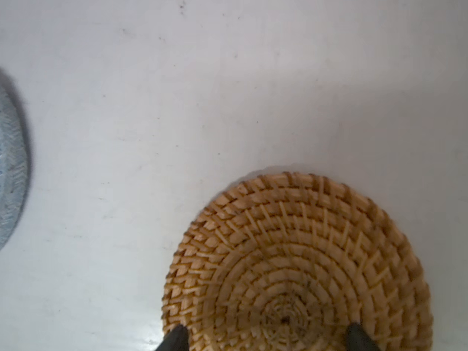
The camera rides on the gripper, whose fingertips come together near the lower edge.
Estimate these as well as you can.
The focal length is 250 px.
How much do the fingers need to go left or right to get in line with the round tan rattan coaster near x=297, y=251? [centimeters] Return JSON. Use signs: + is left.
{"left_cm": -1.2}
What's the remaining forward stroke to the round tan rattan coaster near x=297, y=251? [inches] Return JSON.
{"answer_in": 0.6}
